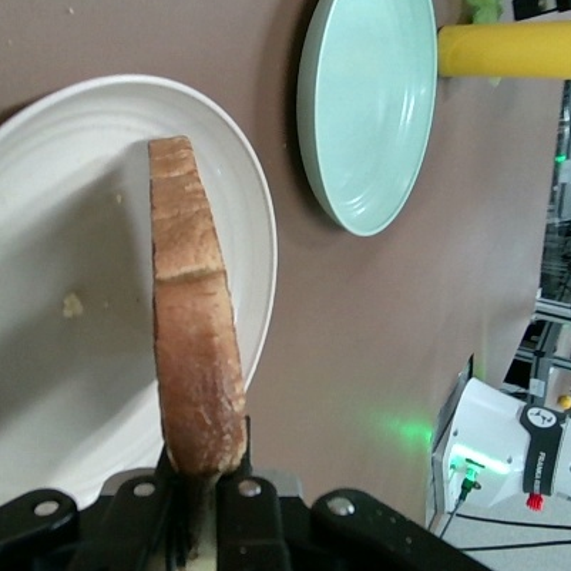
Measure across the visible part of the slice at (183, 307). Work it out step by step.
Actual size ≈ 1.8 cm
Opposite edges: (155, 310), (231, 303)
Size in pixels = √((231 − 155)² + (310 − 303)²) = 76 px
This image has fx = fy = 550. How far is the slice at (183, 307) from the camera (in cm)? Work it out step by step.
Depth = focal length × actual size ÷ size in pixels = 550 × 1.8 ÷ 76 = 13.0 cm
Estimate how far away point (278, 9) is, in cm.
31.5
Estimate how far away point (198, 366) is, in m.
0.120
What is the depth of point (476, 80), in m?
0.652
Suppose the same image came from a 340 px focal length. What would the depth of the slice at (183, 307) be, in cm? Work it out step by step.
Depth = focal length × actual size ÷ size in pixels = 340 × 1.8 ÷ 76 = 8.1 cm
